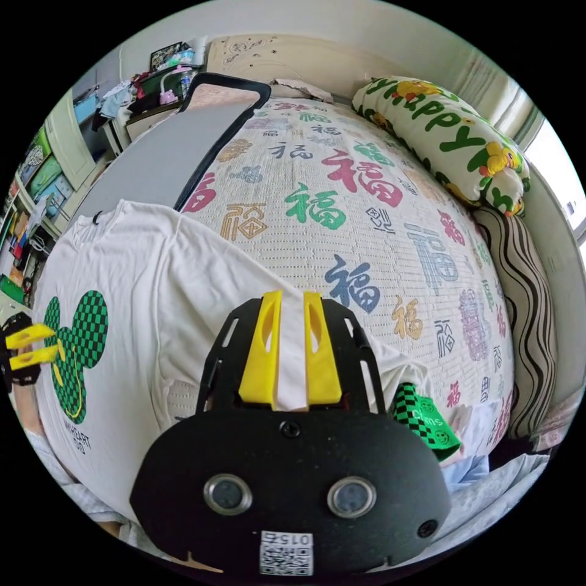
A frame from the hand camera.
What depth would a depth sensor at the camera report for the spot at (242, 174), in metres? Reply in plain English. The range from the camera to the spot at (242, 174) is 0.281 meters.
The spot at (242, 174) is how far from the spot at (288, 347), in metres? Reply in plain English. Measured in 3D, the distance from the spot at (288, 347) to the spot at (242, 174) is 0.324 meters.
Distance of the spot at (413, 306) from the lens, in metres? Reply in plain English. From the lens, the spot at (413, 306) is about 0.226 meters away.
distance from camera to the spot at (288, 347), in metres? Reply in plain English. The camera is separated from the spot at (288, 347) by 0.188 meters.
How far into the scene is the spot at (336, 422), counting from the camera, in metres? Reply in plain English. The spot at (336, 422) is at a depth of 0.045 meters.
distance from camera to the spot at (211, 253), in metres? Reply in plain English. From the lens, the spot at (211, 253) is about 0.218 meters away.
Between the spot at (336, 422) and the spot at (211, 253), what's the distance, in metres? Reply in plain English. In the real scene, the spot at (336, 422) and the spot at (211, 253) are separated by 0.235 meters, point to point.
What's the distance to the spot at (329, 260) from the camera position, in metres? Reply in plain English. The picture puts the spot at (329, 260) at a depth of 0.229 meters.
